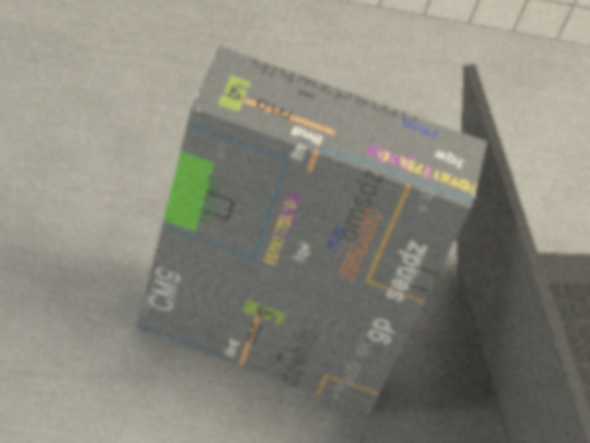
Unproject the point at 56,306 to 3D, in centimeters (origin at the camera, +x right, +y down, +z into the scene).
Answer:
(-16.1, 5.8, 97.4)

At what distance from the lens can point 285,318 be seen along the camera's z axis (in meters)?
0.93

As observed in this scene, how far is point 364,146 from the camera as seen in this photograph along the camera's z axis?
0.83 meters

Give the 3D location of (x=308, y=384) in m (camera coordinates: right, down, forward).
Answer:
(0.009, 0.110, 0.970)

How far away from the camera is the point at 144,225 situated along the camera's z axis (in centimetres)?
103.8

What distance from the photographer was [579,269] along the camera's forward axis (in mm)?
1093

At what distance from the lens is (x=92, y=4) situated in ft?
3.86

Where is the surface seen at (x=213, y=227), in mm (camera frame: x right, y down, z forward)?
(-50, 4, 883)

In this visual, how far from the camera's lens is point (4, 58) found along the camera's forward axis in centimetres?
111.4

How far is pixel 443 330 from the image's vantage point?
1.04 meters

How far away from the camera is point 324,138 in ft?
2.71

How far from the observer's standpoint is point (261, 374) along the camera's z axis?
976mm

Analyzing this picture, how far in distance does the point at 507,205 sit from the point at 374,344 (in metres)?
0.14
